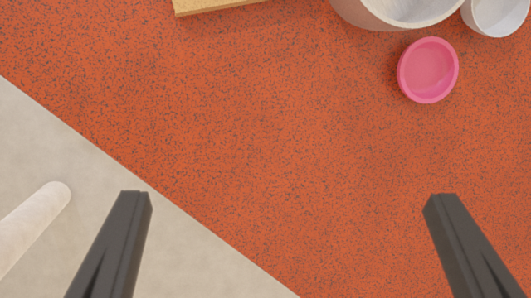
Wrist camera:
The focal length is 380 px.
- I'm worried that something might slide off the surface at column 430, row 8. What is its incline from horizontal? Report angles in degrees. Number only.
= 86
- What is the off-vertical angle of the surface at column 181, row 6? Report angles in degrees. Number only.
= 79
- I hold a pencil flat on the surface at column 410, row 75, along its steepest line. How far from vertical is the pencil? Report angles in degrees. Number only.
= 90
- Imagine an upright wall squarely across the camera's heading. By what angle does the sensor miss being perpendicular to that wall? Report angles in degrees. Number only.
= 17
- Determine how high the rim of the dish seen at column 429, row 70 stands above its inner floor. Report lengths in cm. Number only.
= 1.3
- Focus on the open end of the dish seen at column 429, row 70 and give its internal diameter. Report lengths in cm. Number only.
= 5.7
